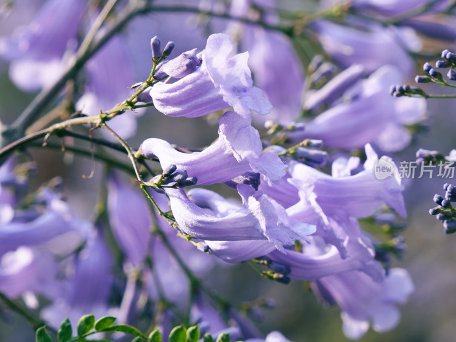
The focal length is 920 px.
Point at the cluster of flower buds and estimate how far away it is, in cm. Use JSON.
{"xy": [445, 64], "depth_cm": 29.7}
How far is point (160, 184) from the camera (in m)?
0.269
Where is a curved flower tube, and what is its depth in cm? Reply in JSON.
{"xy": [236, 220], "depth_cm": 27.0}
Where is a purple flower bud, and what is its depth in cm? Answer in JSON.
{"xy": [179, 65], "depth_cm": 26.5}
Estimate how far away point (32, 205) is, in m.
0.394
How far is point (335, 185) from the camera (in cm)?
30.4
